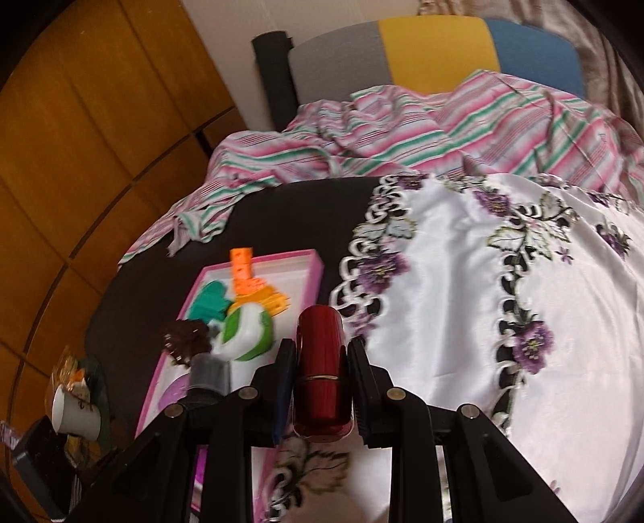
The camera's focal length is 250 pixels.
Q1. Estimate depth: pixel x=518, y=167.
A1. 36.2cm

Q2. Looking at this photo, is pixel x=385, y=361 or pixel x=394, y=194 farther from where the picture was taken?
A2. pixel x=394, y=194

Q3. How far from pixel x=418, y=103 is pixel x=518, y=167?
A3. 32.5cm

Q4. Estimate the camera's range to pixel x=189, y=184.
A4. 92.9cm

